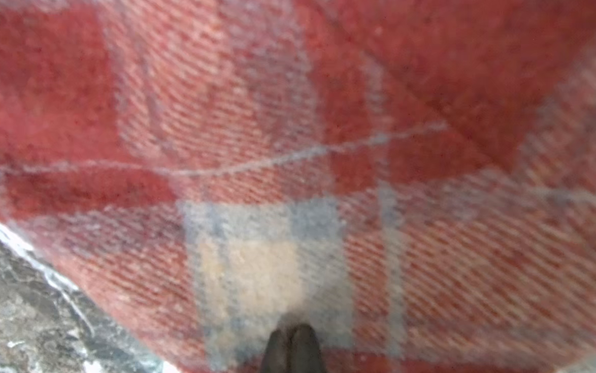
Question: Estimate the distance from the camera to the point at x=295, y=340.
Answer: 8.9 cm

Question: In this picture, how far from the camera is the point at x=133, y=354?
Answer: 12.9 cm

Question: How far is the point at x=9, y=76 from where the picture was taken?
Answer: 7.2 cm

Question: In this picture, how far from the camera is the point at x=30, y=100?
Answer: 7.3 cm

